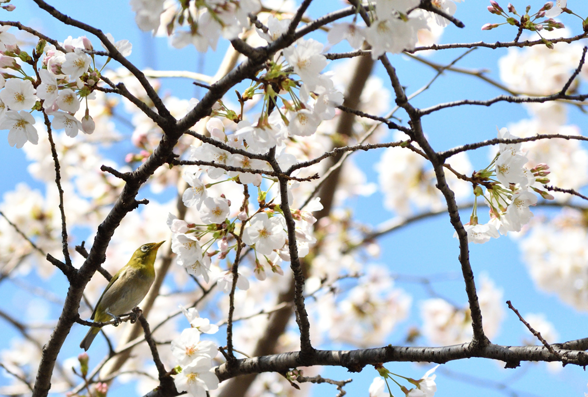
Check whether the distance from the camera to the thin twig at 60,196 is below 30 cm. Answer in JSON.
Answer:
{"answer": false}
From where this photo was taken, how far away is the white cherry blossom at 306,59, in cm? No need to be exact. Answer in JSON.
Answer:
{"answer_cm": 46}
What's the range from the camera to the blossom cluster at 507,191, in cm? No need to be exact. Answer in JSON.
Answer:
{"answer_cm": 55}
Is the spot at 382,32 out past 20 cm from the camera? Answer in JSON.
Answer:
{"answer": true}
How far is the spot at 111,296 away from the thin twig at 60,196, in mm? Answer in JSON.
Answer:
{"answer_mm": 297}
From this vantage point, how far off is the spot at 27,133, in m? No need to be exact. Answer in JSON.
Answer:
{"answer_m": 0.55}
